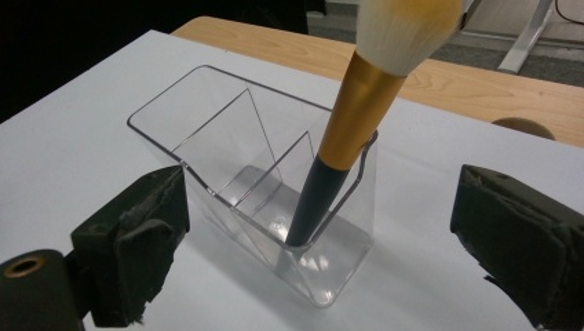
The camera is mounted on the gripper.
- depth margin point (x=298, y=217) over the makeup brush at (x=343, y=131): 4 centimeters
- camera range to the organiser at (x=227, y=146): 19 centimeters
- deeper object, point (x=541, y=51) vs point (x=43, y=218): point (x=541, y=51)
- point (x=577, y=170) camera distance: 20 centimeters
